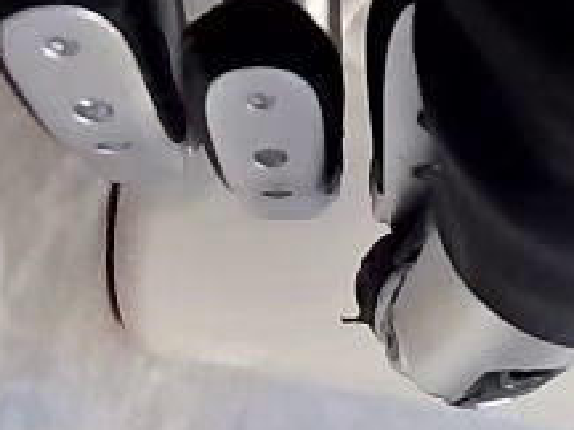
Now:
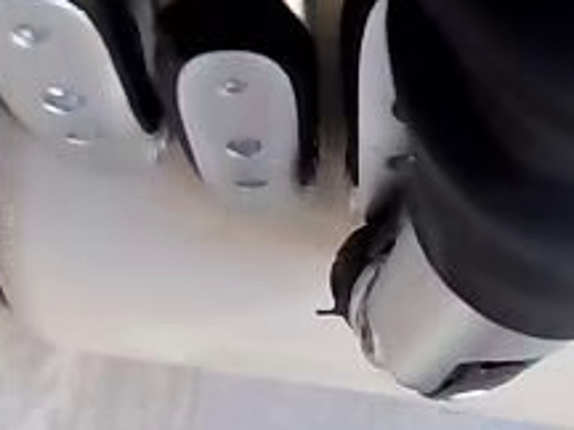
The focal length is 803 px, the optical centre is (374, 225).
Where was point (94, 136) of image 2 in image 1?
moved
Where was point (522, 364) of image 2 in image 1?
on the gripper
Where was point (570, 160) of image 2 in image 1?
on the gripper
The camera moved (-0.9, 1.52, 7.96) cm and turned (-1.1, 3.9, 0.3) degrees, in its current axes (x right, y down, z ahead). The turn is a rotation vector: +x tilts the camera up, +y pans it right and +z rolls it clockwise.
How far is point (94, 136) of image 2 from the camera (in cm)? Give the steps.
Same point in image 1: it moved, so can't triangulate
Depth by eye ≈ 11.0 cm
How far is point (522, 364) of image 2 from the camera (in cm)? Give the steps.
Same point in image 1: it moves with the camera, so can't triangulate
Depth by eye ≈ 10.4 cm
